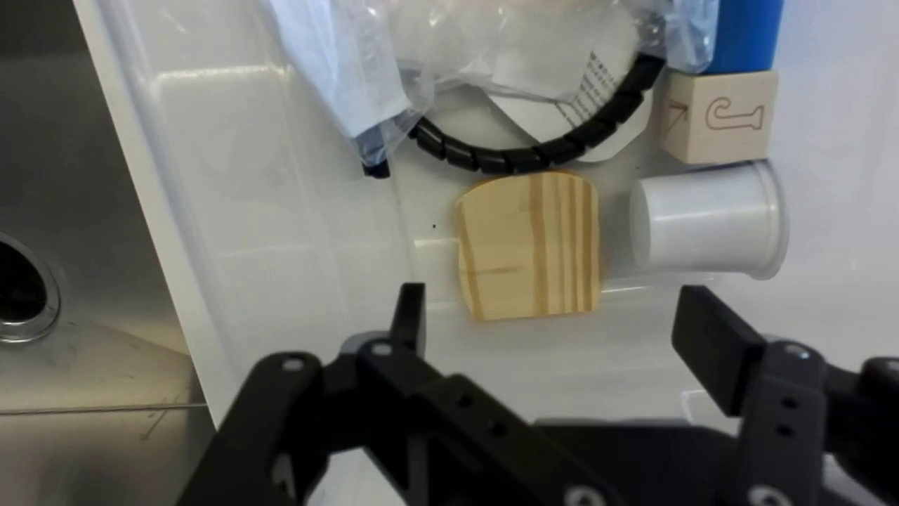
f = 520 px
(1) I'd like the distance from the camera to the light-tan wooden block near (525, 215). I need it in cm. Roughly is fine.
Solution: about 23 cm
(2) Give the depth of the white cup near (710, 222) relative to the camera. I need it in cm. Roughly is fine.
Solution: about 20 cm
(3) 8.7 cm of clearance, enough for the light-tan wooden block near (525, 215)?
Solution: yes
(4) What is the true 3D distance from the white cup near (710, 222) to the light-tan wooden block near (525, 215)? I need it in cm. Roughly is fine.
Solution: about 8 cm
